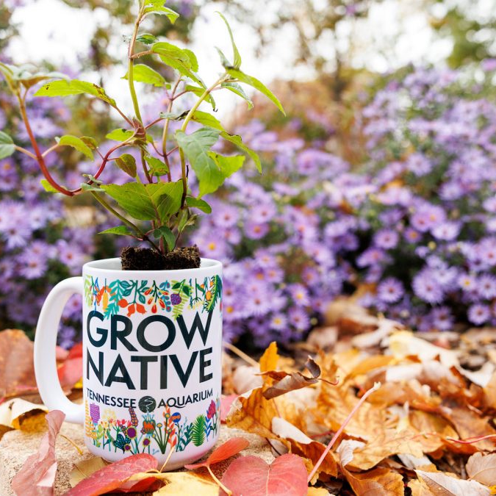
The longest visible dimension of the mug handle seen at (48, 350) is 89 mm.
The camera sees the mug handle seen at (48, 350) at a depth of 456 mm.
